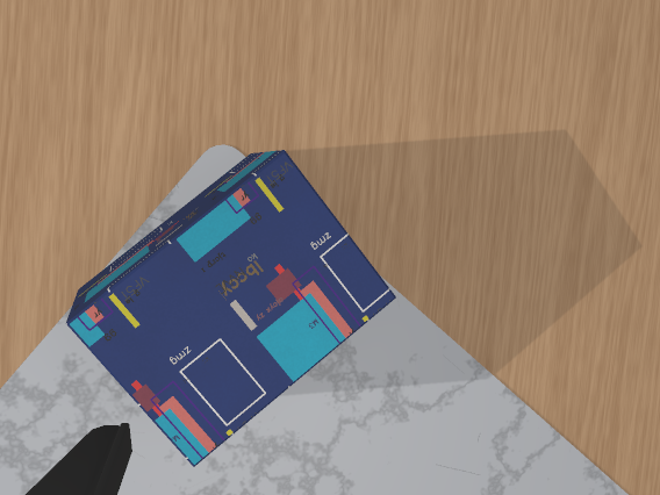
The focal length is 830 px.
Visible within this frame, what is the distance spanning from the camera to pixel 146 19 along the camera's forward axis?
0.334 metres

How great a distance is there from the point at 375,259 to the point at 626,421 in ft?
0.508

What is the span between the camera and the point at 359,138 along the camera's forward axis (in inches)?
14.19

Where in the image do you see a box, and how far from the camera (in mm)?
(228, 302), 274 mm

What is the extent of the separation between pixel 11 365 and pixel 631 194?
11.42 inches

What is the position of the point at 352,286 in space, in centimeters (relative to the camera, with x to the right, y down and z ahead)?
(0.8, 1.3, 28.4)

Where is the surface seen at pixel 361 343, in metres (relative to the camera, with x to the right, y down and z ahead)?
(0.014, 0.043, 0.369)

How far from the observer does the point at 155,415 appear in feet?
0.892

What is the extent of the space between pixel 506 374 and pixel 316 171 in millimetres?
132

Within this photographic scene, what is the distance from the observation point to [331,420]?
1.209ft

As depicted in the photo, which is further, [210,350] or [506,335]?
[506,335]

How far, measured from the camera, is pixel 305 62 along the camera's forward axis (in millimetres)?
352

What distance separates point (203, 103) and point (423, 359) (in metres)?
0.150

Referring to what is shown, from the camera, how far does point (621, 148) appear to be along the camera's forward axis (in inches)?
15.43

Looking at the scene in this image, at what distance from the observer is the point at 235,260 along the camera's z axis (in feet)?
0.897

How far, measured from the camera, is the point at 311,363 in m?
0.283
